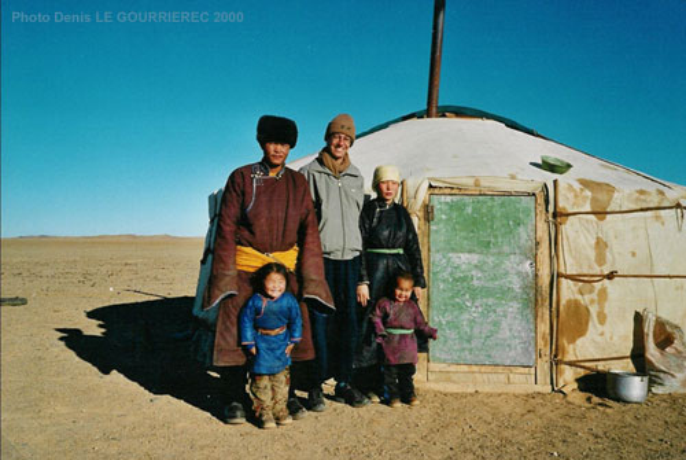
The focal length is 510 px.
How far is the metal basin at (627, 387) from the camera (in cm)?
392.4
